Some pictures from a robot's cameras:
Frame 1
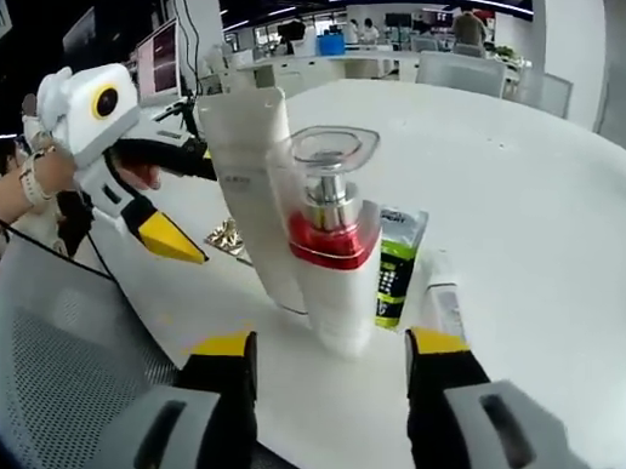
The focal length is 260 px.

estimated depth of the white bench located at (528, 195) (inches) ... 11.1
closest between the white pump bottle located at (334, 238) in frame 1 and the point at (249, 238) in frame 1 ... white pump bottle located at (334, 238) in frame 1
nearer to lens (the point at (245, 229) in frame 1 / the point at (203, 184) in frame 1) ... point at (245, 229) in frame 1
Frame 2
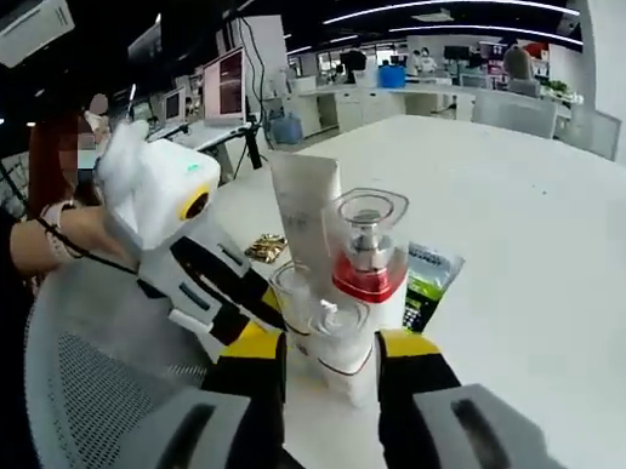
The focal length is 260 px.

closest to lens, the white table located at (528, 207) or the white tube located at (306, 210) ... white tube
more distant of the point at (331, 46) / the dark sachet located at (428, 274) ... point at (331, 46)
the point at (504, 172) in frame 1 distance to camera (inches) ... 13.1
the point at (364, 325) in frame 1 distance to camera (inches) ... 6.0
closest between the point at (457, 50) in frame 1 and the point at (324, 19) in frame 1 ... point at (457, 50) in frame 1
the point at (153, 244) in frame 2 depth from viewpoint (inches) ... 5.3
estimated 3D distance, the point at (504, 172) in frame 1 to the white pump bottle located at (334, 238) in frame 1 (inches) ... 15.7
